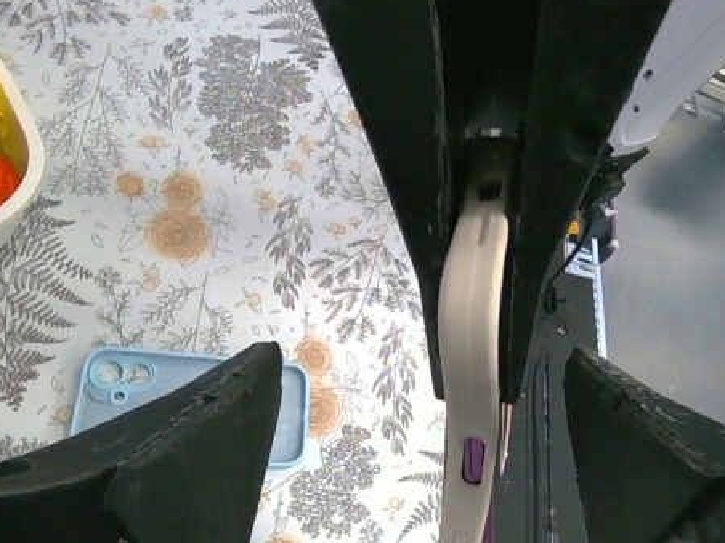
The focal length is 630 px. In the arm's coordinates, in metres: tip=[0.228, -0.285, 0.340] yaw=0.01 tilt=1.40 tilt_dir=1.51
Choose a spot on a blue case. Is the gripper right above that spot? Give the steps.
Blue case: pixel (121, 378)
Spot straight below the gripper: (419, 360)
Offset right in the picture ≈ -0.095 m
Offset up in the picture ≈ 0.093 m, after correcting for the viewing angle (in raw pixels, the point is below the landing spot)
Picture right, in the arm's axes = (cos(yaw), sin(yaw)) = (cos(0.01), sin(0.01)) = (1.000, 0.010)
Picture up, in the arm's axes = (-sin(yaw), cos(yaw)) = (-0.010, 1.000)
Move = offset right · picture right + offset up · picture up = -0.095 · (1.000, 0.010) + 0.093 · (-0.010, 1.000) = (-0.096, 0.092) m
New position = tip + move = (0.228, -0.285) + (-0.096, 0.092) = (0.132, -0.193) m
Length of the move = √((-0.096)² + 0.092²) = 0.133 m
Lined up (within 0.02 m)? 0.133 ≥ 0.02, so no
